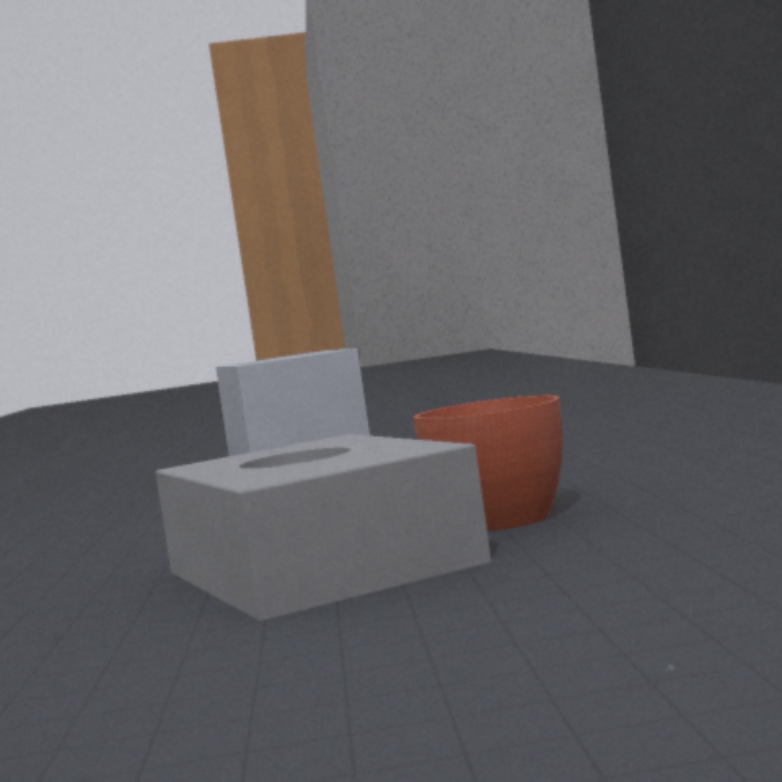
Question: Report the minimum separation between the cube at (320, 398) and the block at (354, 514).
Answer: 145 mm.

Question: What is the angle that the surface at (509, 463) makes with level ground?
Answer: 81 degrees.

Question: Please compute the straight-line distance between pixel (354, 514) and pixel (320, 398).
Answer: 244 mm.

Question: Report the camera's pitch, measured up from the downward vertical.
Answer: 86 degrees.

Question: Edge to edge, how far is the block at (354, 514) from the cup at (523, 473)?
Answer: 9 mm.

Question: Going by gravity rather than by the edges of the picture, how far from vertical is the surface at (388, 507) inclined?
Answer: 0 degrees.

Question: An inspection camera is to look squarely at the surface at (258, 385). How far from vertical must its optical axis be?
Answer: 90 degrees.

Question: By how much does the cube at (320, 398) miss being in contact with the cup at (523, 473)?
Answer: 156 mm.

